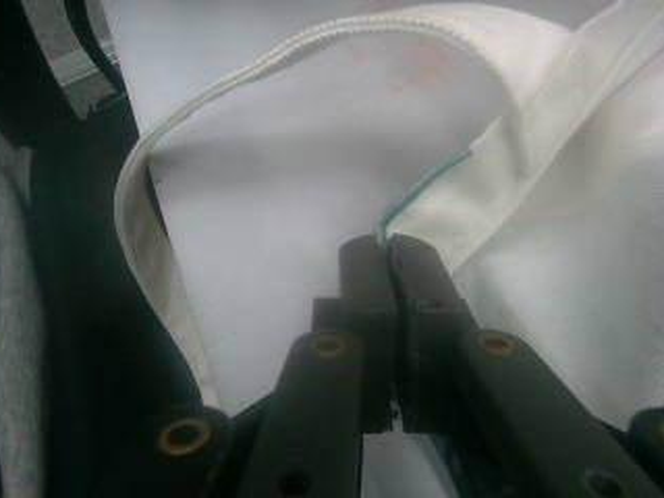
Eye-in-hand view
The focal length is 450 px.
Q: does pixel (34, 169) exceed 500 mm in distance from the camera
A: No
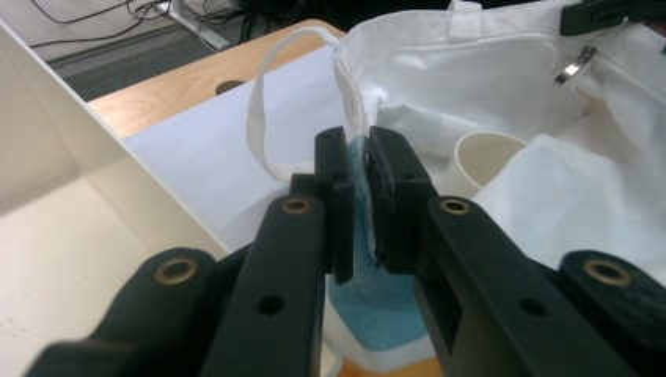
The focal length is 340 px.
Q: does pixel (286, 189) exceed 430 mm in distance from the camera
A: No
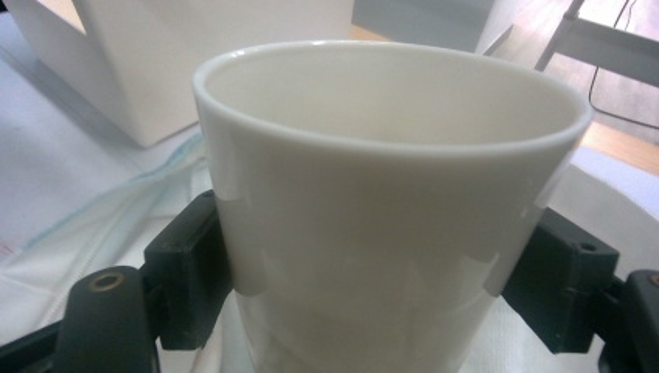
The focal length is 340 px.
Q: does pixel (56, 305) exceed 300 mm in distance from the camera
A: No
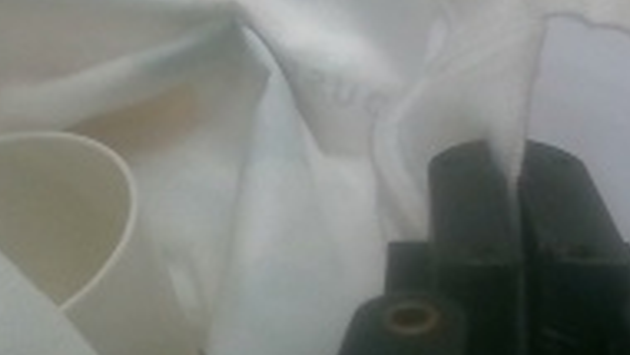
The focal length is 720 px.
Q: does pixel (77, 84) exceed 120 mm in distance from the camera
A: Yes
